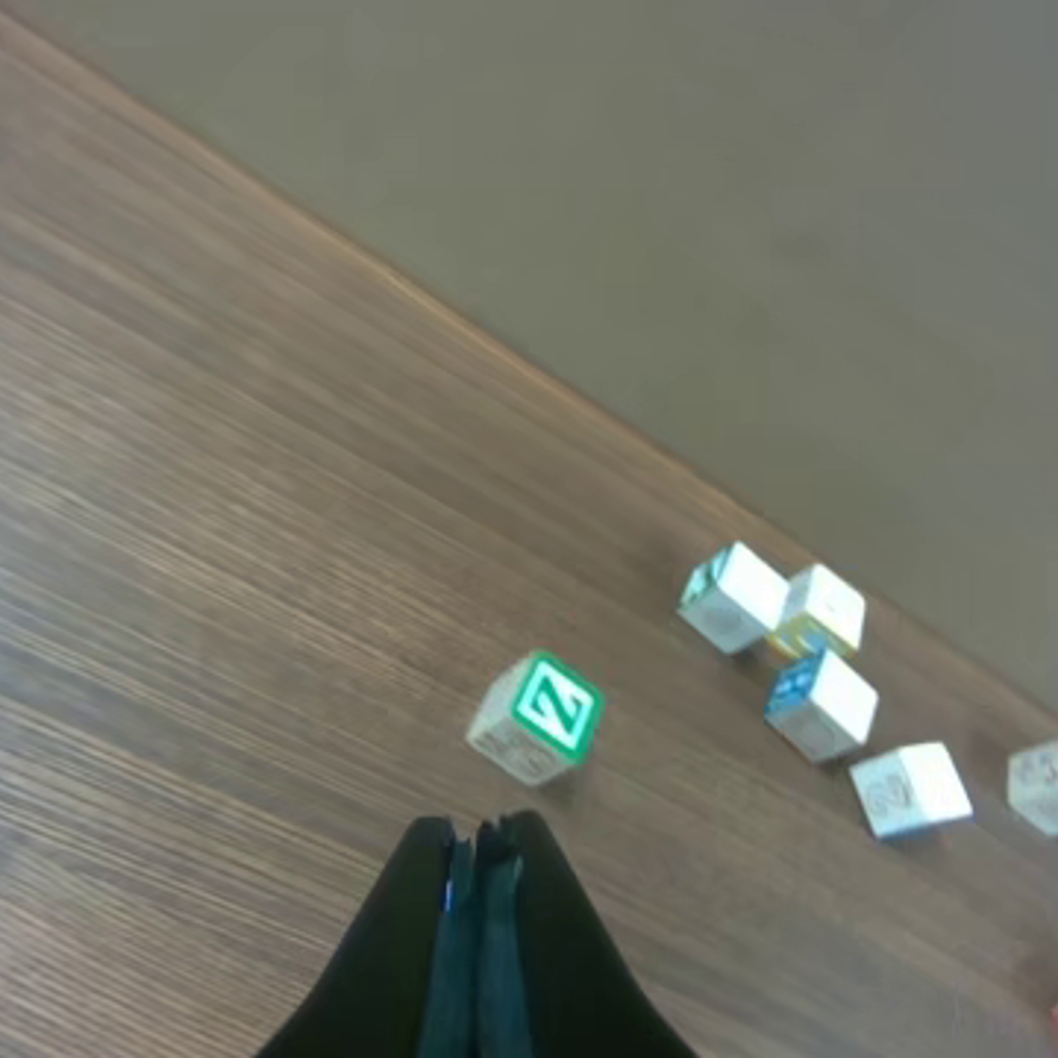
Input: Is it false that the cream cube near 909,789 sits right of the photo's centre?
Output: no
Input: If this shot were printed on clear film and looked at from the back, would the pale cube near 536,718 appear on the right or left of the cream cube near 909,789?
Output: right
